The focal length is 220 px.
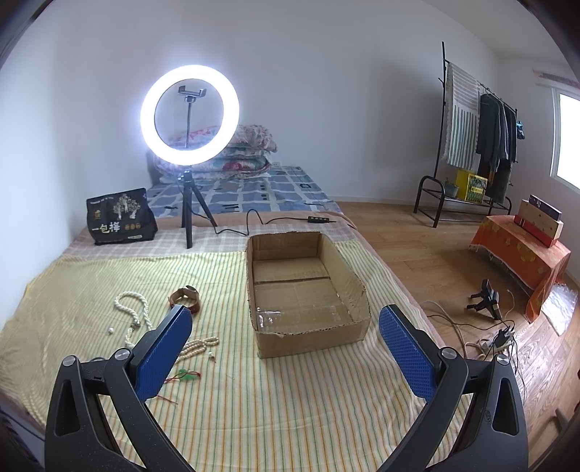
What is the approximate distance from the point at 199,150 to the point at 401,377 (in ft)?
2.017

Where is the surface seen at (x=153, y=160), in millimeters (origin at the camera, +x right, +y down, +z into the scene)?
(-783, -481, 1102)

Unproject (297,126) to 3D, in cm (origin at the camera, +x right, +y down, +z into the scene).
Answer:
(9.7, -89.8, 159.0)

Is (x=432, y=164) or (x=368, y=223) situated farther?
(x=432, y=164)

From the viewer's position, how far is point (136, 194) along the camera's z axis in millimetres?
523

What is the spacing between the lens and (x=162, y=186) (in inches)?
46.01

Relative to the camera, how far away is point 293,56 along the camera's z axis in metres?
1.289

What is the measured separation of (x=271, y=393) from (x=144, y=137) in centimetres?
60.7

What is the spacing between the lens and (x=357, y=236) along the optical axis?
2.085 feet

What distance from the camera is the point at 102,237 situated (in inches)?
20.39

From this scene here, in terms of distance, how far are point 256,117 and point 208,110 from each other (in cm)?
37.3

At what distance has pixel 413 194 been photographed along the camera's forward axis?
6.430 feet

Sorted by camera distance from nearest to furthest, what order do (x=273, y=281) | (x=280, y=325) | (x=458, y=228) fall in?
(x=280, y=325) → (x=273, y=281) → (x=458, y=228)

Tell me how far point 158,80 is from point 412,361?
63.0cm

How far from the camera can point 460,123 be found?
1252mm

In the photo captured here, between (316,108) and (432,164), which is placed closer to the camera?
(316,108)

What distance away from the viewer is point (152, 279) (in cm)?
41.5

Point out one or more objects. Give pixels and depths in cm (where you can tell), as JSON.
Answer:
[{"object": "clothes rack", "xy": [444, 97], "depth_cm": 117.8}, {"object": "cable", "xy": [292, 218]}]
